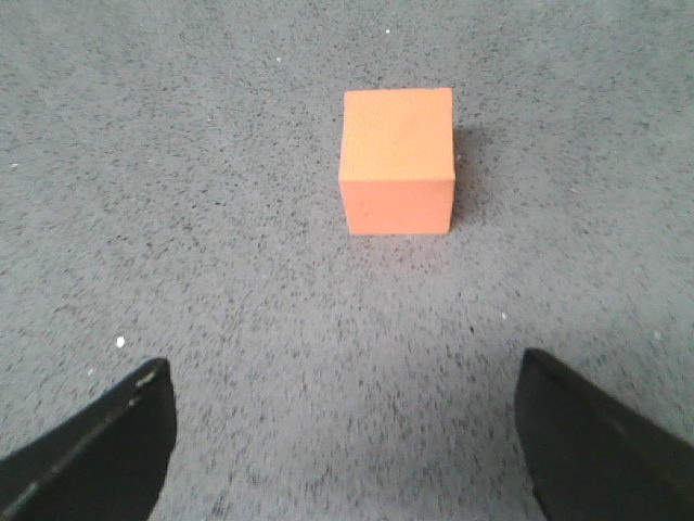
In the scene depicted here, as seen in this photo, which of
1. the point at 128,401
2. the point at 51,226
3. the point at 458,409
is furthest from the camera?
the point at 51,226

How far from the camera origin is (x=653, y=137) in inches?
13.21

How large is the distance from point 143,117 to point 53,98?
0.080 m

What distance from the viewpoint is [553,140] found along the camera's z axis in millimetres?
343

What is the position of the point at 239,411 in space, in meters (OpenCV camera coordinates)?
(-0.056, 0.088, 0.289)

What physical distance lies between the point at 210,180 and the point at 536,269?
0.213 metres

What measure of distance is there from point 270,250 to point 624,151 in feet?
0.745

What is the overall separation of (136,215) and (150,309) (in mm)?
69

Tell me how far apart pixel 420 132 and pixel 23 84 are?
0.328 meters

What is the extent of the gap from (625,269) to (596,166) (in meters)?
0.069

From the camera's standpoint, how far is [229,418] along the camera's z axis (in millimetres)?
288

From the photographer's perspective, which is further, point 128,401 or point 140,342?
point 140,342

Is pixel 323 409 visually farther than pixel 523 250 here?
No

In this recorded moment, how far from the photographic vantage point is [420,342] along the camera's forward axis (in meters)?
0.294

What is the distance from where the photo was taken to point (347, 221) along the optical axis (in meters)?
0.312

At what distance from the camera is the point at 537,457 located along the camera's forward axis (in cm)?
10.6

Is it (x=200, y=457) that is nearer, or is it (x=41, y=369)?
(x=200, y=457)

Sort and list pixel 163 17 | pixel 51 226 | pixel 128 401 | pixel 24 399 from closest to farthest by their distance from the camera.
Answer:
pixel 128 401 < pixel 24 399 < pixel 51 226 < pixel 163 17

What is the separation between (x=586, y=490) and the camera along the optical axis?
0.292 ft

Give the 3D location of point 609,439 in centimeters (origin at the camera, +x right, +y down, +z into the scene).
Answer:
(4.0, 2.9, 8.1)

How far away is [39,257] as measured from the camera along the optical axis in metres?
0.346

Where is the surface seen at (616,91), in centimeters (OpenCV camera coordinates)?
(17.9, -10.2, 35.4)

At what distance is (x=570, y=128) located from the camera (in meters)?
0.345
